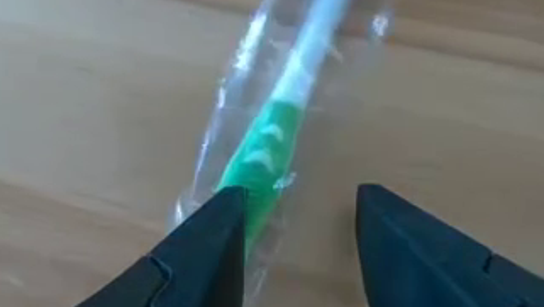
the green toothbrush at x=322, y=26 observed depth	9.8 centimeters
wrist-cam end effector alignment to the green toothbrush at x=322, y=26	Right 0.1 centimeters and up 3.5 centimeters
